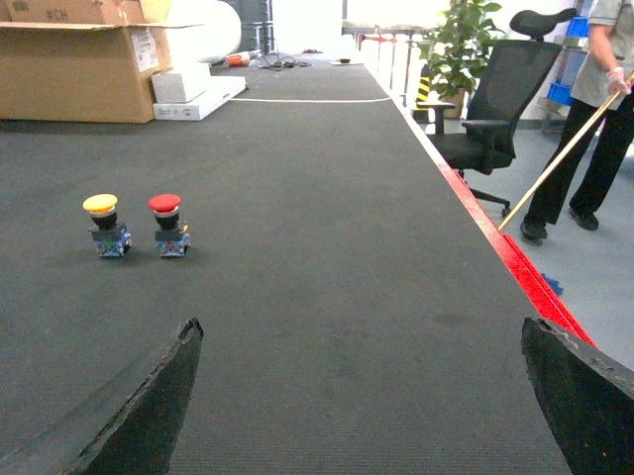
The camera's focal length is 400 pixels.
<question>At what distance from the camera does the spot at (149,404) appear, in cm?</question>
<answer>7.4 cm</answer>
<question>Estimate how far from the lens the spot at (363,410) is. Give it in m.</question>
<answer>0.332 m</answer>
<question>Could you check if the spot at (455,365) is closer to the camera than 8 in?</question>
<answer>no</answer>
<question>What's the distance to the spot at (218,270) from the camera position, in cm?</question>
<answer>50.2 cm</answer>
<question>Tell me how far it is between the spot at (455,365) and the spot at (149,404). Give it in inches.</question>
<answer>13.7 in</answer>
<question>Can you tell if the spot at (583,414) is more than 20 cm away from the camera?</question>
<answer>no</answer>
